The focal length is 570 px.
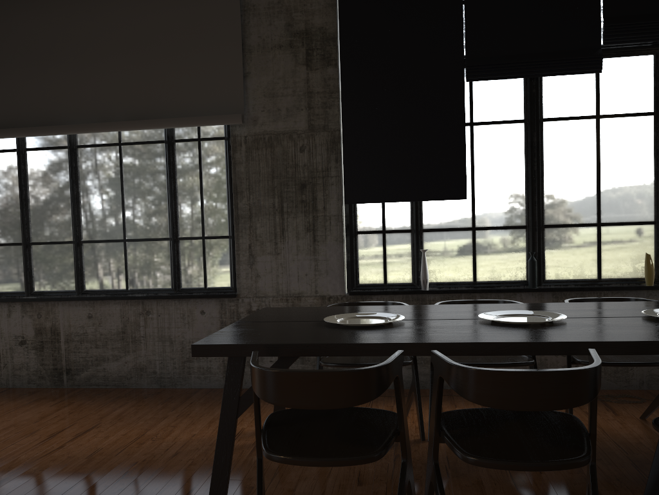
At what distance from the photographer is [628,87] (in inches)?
215

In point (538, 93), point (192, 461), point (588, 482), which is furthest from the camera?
point (538, 93)

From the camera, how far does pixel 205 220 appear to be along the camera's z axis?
6074 mm

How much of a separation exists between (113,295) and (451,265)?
143 inches

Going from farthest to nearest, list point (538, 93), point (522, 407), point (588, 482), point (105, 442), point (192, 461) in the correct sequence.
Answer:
point (538, 93) → point (105, 442) → point (192, 461) → point (588, 482) → point (522, 407)

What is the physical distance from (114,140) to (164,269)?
58.7 inches

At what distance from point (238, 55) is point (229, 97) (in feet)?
1.43

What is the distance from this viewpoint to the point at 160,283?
6.18 m

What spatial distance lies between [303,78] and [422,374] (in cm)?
321

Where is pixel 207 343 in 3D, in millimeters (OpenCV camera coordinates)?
(-666, 421, 3113)

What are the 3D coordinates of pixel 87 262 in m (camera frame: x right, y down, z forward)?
(-2.67, -0.04, 6.28)

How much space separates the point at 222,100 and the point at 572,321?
4039 mm

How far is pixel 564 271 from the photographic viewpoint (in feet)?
18.4

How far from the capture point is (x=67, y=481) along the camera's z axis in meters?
3.77

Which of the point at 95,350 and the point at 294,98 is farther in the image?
the point at 95,350

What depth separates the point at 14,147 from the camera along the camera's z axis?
632cm

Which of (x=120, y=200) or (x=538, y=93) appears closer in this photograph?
(x=538, y=93)

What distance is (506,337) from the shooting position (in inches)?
118

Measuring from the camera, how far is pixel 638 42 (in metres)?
5.33

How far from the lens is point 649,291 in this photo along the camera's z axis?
17.8 feet

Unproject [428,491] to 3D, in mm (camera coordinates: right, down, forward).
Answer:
(509, 1153, 2920)

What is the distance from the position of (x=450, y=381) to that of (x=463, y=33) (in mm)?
4253

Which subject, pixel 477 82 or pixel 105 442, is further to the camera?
pixel 477 82
